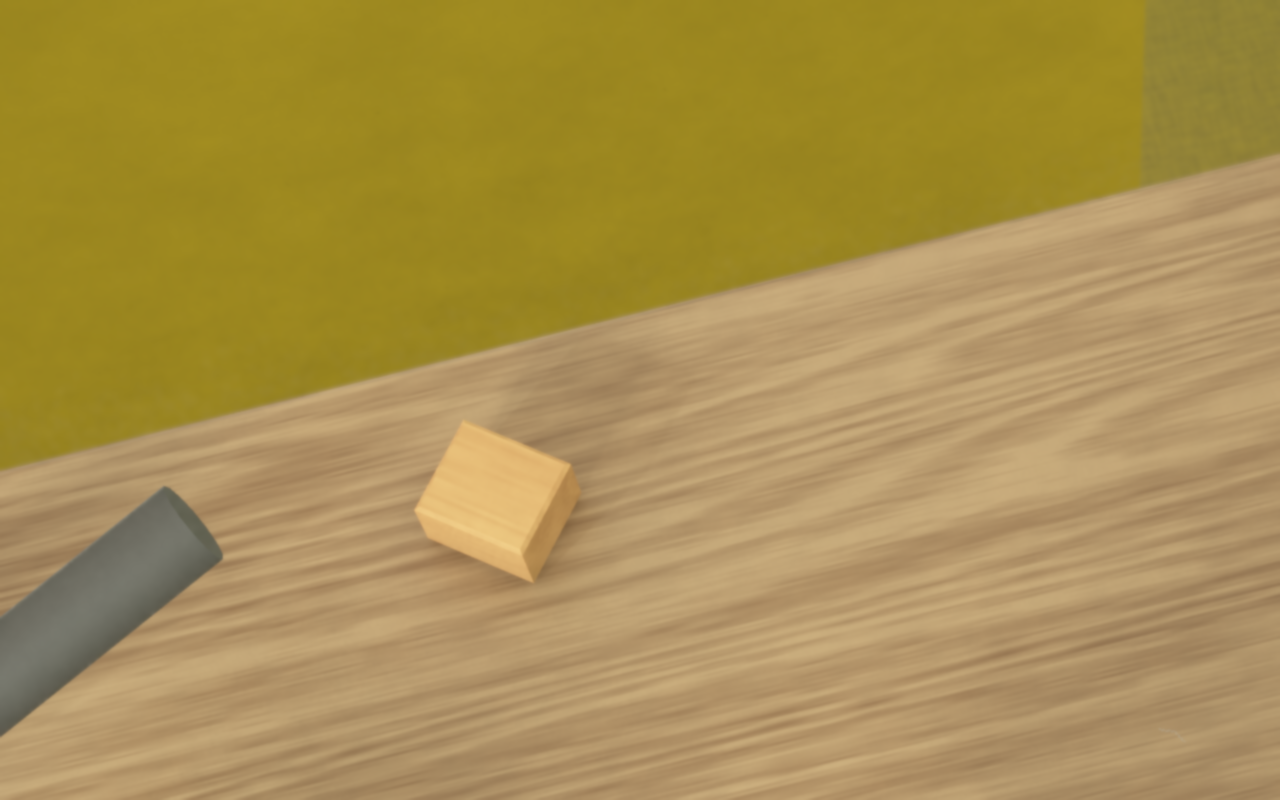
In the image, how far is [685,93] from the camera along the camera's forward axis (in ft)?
4.651

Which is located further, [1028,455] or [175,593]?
[1028,455]

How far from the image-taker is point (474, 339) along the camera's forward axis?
62.27 inches

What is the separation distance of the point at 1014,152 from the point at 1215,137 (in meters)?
0.305

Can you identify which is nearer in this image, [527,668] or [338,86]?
[527,668]

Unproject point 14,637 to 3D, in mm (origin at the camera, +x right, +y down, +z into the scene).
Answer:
(-144, 55, 768)

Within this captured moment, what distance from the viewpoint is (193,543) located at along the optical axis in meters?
0.767

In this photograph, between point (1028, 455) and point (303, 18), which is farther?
point (303, 18)

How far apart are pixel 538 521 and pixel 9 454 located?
819 millimetres

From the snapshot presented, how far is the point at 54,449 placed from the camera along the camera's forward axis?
5.223ft

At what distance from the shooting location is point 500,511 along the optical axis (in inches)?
32.14

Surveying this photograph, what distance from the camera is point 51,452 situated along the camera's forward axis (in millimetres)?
1594

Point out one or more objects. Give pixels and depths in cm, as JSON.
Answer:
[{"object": "block", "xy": [498, 501], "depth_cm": 81.8}]

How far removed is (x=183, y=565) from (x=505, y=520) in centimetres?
8.7

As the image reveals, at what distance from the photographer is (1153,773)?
791 mm

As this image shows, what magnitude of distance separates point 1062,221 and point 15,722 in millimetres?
291

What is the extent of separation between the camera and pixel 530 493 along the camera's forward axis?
32.18 inches

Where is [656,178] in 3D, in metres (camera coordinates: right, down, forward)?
(0.007, -0.098, 1.479)
